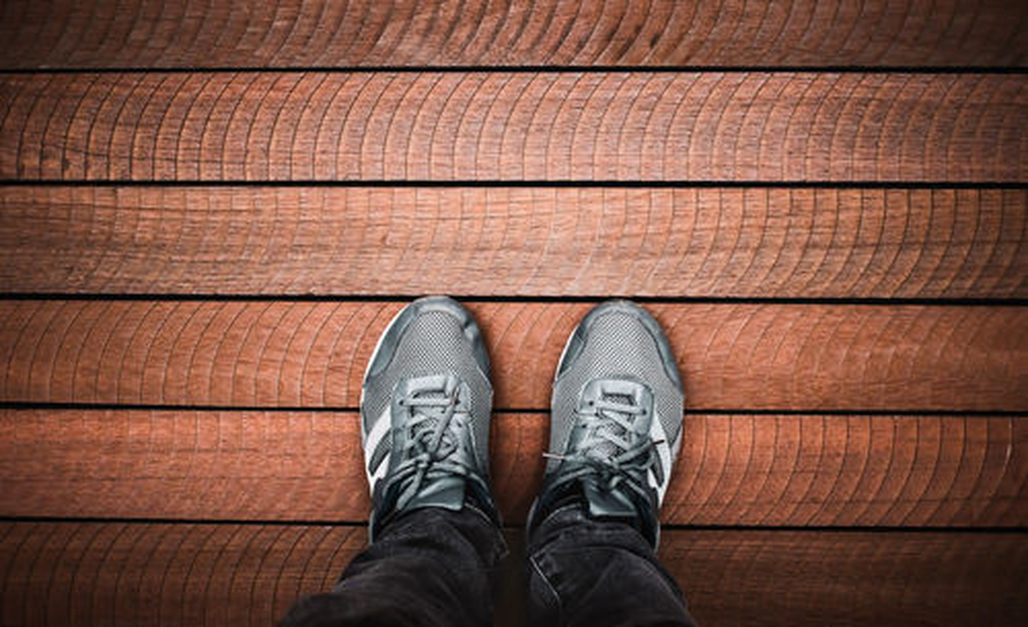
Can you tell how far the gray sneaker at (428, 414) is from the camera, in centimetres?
I'd estimate 73.6cm.
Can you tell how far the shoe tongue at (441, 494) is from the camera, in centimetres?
I'd estimate 69.7cm.
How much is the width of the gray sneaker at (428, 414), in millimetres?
About 107mm, judging by the image.
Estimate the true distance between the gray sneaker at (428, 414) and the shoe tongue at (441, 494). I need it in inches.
It's about 2.9in.
